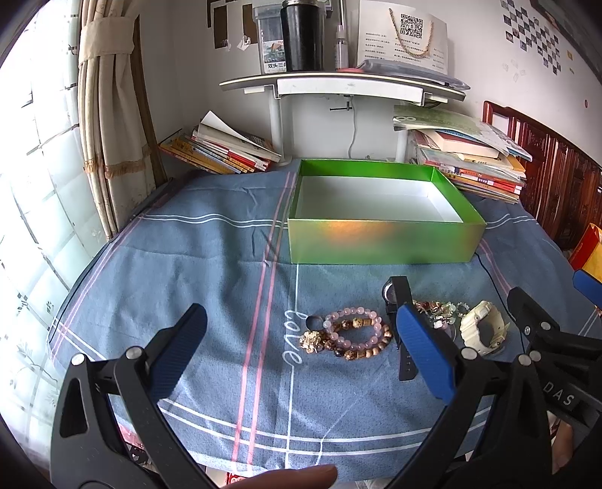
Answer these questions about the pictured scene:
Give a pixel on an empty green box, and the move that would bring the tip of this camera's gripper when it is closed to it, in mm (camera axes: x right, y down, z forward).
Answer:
[380,246], offset (99, -25, 147)

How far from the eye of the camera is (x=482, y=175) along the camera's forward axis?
15.28 inches

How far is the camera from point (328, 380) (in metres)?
0.184

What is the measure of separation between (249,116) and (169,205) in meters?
0.342

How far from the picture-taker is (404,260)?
29.0 centimetres

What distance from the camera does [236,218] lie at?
0.407 meters

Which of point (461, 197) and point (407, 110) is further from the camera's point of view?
point (407, 110)

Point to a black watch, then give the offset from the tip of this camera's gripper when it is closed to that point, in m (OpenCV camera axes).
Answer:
[399,297], offset (0.099, 0.024, 0.083)

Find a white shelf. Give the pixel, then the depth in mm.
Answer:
(338, 81), 300 mm

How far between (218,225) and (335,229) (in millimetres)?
209

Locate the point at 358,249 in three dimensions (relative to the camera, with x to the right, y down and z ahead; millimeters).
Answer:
(72, 14, 284)

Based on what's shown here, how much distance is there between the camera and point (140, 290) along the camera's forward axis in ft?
0.900

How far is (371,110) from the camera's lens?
564 millimetres

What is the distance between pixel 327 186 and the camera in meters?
0.442

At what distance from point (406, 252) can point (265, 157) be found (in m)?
0.401

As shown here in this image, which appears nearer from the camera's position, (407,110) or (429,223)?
(429,223)

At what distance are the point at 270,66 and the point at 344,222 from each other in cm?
38.8

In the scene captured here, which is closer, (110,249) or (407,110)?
(110,249)

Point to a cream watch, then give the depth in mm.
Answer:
(483, 331), 196 mm

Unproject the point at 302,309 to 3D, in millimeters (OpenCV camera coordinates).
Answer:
(2, 80, 253)

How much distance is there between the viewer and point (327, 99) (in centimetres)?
55.7
